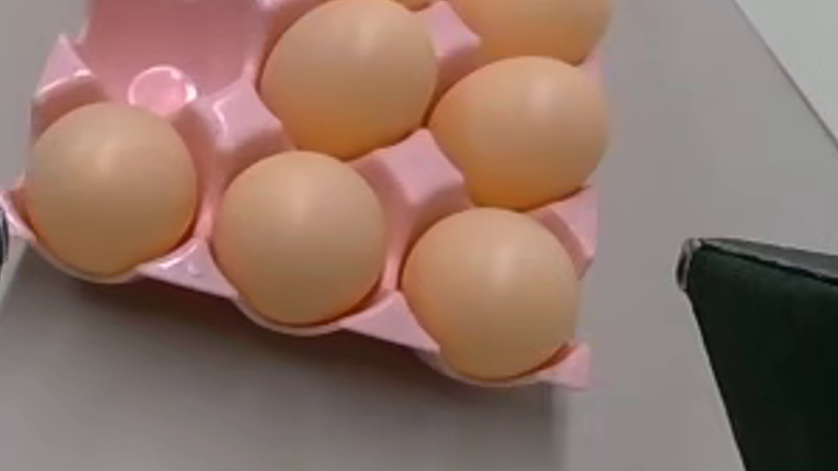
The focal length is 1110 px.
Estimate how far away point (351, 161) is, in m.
0.26
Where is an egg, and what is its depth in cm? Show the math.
Pixel: (298, 239)
Edges: (251, 169), (353, 306)
Size in the image = sqrt((353 - 251)^2 + (306 - 169)^2) = 171 px
Actual size ≈ 3.6 cm
Depth = focal length * actual size / size in the image = 1110 * 3.6 / 171 = 23.4 cm
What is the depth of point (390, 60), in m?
0.26
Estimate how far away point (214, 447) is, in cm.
23.3
